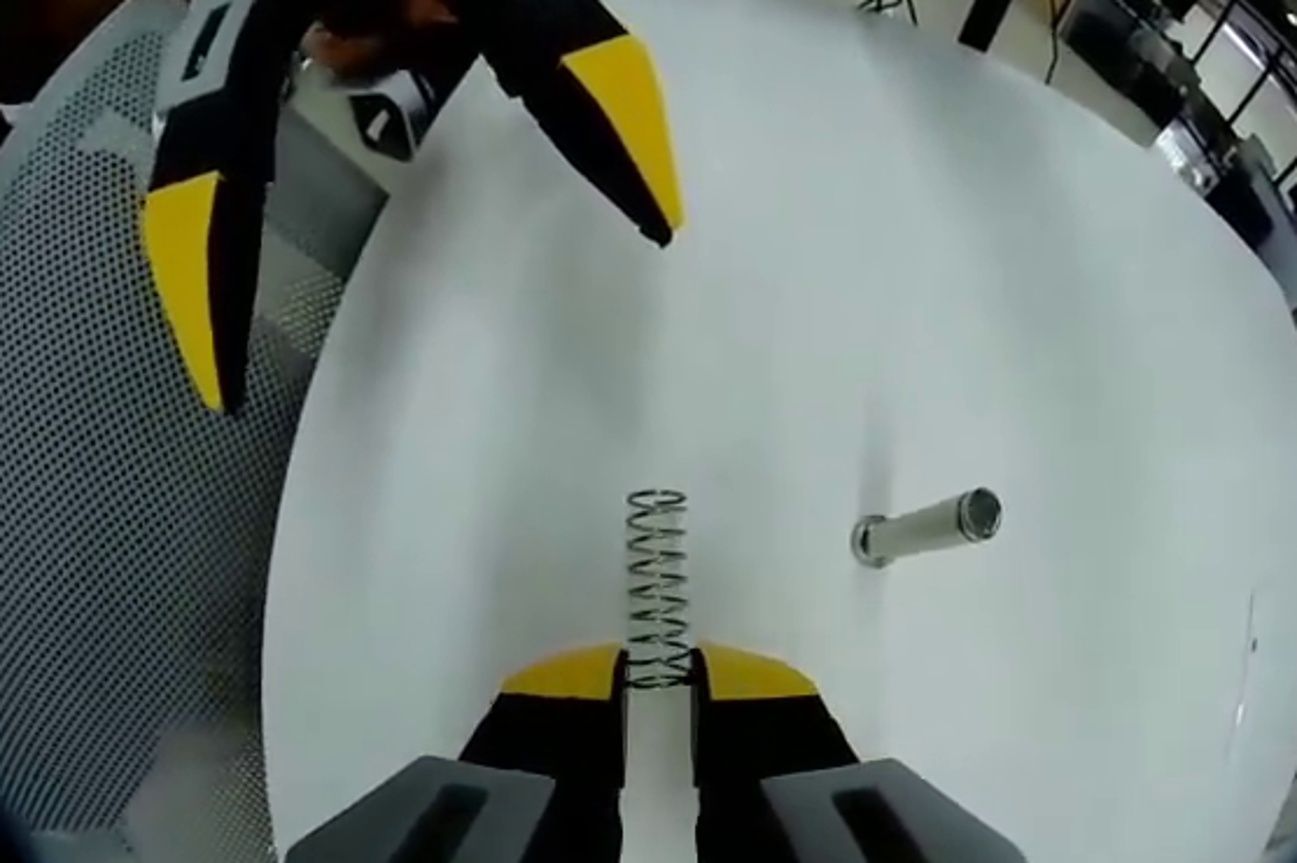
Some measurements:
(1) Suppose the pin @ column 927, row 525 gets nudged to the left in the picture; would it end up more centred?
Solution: yes
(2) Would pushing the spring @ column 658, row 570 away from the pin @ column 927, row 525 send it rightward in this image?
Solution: no
